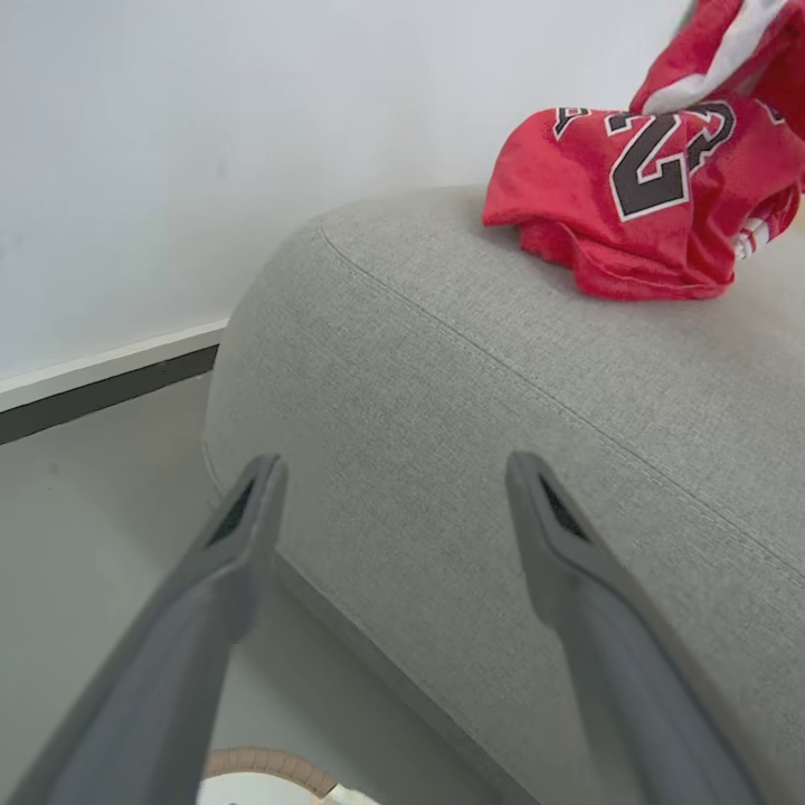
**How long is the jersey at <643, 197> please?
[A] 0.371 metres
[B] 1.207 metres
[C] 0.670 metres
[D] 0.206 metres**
D

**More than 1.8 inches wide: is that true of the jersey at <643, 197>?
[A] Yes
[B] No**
A

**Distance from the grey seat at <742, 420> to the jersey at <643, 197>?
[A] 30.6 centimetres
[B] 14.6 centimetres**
B

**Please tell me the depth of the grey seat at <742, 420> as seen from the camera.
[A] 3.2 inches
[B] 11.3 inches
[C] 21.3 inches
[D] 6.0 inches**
B

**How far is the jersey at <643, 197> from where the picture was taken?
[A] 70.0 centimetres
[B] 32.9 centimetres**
B

